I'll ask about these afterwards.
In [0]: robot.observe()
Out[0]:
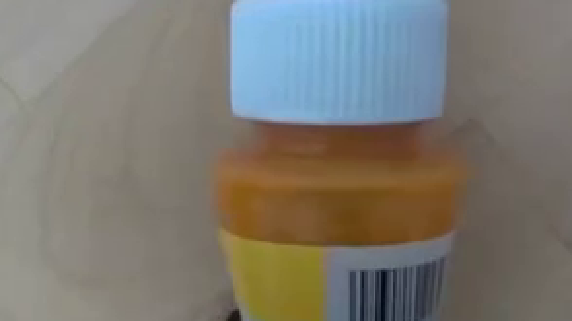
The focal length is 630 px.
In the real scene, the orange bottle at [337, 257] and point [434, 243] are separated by 12 mm, point to point.
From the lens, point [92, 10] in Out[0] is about 93 mm away.
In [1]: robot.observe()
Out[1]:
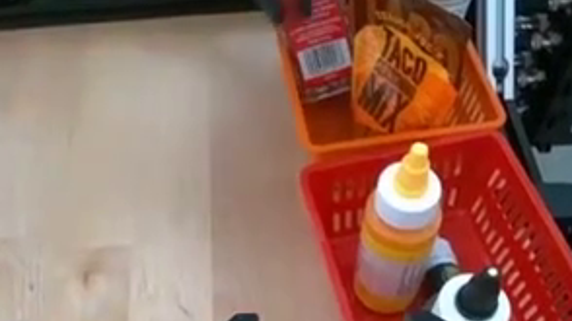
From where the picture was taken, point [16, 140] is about 421 mm away.
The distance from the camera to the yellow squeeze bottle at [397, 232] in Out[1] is 273 mm.
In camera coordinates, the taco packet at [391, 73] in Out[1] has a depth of 359 mm.
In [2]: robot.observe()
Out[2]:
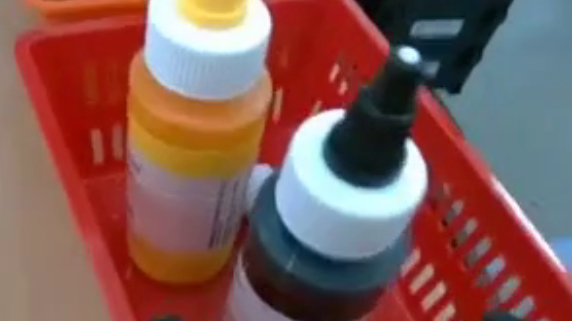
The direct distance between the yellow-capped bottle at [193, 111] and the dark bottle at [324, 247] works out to 45 mm.
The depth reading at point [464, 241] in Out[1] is 362 mm.
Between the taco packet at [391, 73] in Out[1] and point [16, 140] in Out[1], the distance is 250 mm.
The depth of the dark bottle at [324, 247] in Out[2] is 121 mm.
